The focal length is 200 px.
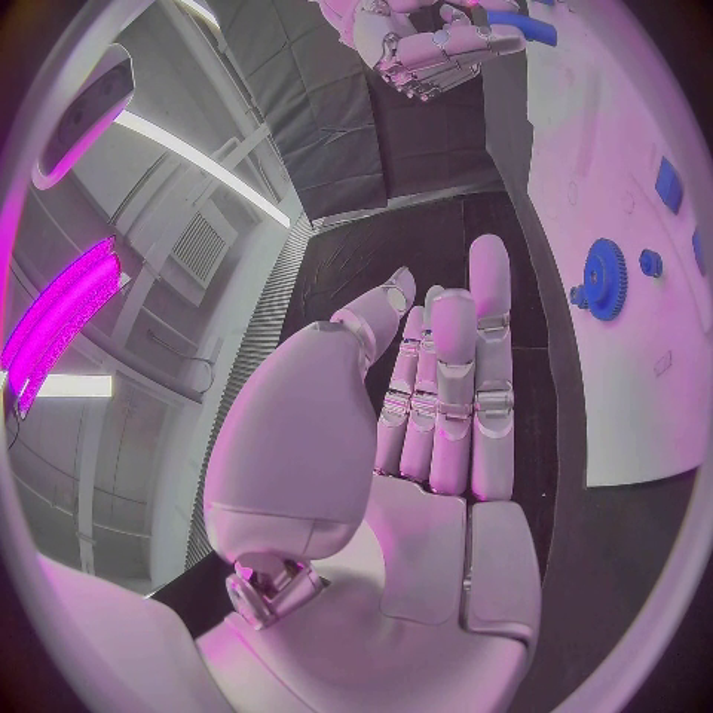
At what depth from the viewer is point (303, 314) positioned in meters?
1.095

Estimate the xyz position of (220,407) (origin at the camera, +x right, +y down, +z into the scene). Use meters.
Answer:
(-0.973, 0.277, 1.204)

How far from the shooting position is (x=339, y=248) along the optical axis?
1165 mm

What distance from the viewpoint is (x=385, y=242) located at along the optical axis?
1015 mm

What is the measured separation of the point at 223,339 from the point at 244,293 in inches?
14.40

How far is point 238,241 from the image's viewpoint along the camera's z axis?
5.858 feet

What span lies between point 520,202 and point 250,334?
1.513m

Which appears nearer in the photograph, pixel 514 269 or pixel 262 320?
pixel 514 269

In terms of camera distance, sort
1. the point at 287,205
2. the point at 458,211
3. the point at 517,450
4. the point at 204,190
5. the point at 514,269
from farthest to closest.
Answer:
1. the point at 287,205
2. the point at 204,190
3. the point at 458,211
4. the point at 514,269
5. the point at 517,450

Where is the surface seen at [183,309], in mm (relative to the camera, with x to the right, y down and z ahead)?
(-1592, -351, 1397)

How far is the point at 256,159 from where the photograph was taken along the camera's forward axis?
1799mm

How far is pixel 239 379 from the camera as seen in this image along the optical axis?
3.957 ft

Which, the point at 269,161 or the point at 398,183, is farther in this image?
the point at 269,161

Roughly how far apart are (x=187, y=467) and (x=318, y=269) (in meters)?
1.528

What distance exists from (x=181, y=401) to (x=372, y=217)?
178.3 cm

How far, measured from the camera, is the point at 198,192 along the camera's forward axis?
106.3cm

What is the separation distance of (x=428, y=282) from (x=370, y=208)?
0.618 meters

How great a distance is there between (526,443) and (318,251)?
4.453 ft

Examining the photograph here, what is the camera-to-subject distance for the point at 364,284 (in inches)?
38.34

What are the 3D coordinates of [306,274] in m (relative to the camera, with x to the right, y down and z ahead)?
(-0.336, -0.427, 1.216)

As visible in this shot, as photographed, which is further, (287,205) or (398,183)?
(287,205)

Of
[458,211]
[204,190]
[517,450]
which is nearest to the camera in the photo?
[517,450]

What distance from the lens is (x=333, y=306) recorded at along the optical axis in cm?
100.9
